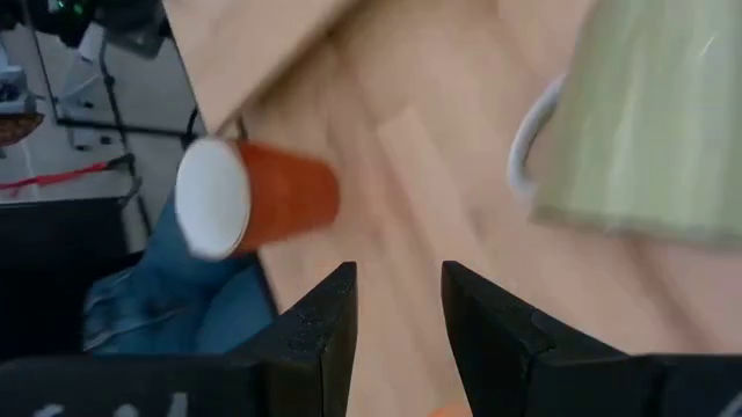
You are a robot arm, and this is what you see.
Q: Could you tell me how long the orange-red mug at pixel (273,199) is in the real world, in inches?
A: The span of the orange-red mug at pixel (273,199) along its longest direction is 5.5 inches.
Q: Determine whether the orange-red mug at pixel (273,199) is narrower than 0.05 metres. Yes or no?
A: No
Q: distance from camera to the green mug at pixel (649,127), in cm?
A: The green mug at pixel (649,127) lies at roughly 16.3 centimetres from the camera.
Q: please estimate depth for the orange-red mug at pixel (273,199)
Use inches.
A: The camera sees the orange-red mug at pixel (273,199) at a depth of 11.0 inches.
